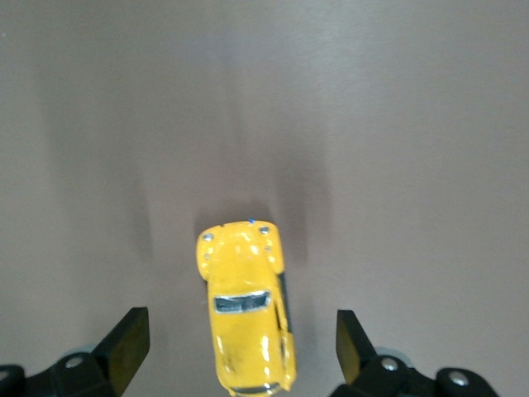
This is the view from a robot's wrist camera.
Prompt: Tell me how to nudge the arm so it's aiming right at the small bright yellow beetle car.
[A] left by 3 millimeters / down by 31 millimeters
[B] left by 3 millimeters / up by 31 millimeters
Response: [B] left by 3 millimeters / up by 31 millimeters

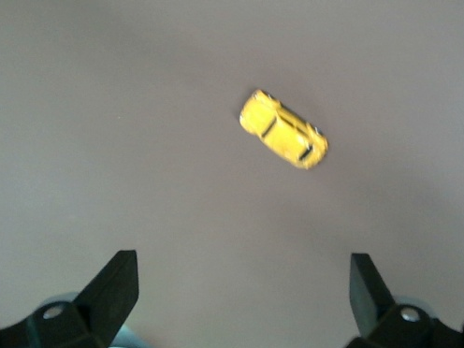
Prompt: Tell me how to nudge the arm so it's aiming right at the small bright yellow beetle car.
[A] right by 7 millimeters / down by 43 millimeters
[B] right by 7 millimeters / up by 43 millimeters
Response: [B] right by 7 millimeters / up by 43 millimeters

